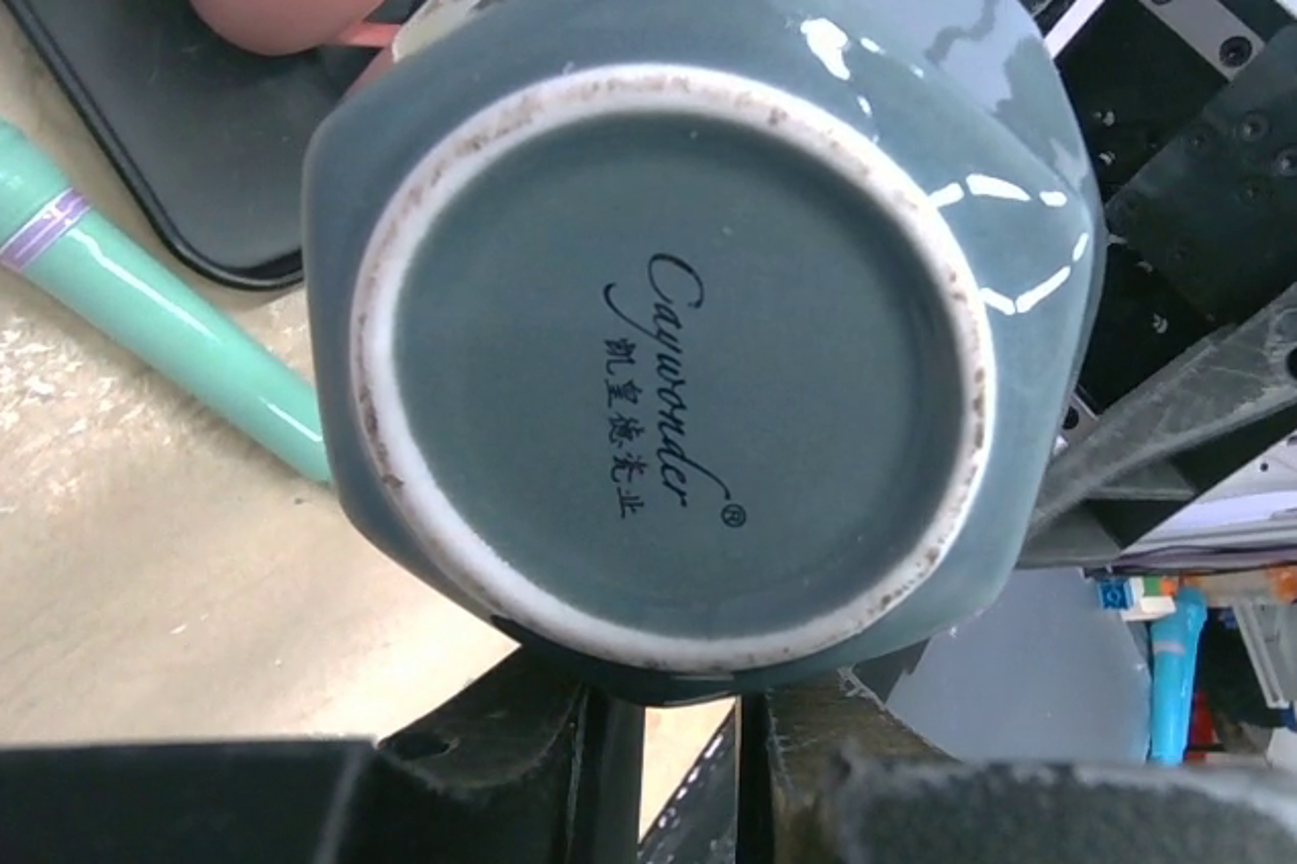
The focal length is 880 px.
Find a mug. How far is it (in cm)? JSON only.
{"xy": [705, 250], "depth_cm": 6.7}
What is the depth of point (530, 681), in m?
0.09
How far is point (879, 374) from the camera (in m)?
0.07
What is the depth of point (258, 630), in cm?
37.0
